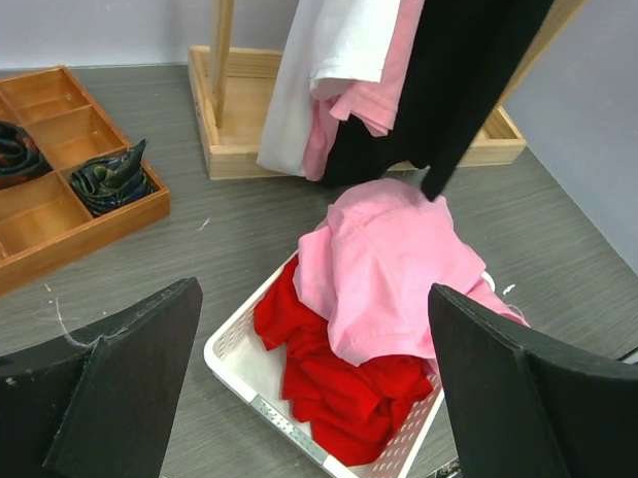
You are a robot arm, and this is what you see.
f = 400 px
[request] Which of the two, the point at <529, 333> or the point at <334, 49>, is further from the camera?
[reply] the point at <334, 49>
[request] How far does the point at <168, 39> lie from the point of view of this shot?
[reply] 26.0 inches
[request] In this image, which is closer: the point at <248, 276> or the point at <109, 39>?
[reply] the point at <248, 276>
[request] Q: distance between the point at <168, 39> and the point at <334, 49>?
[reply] 20.3 inches
